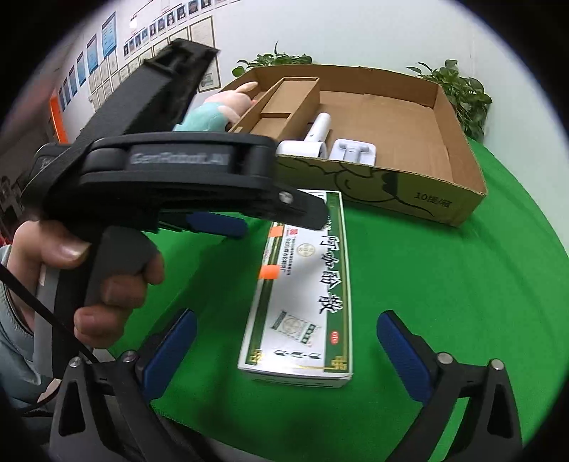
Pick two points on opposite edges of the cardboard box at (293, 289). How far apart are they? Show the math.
Real span ≈ 5.8 cm
Edges: (256, 289), (349, 289)
Span in pixels = 349 − 256 = 93 px
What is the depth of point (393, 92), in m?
0.35
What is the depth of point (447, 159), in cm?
26.0
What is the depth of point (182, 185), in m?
0.06
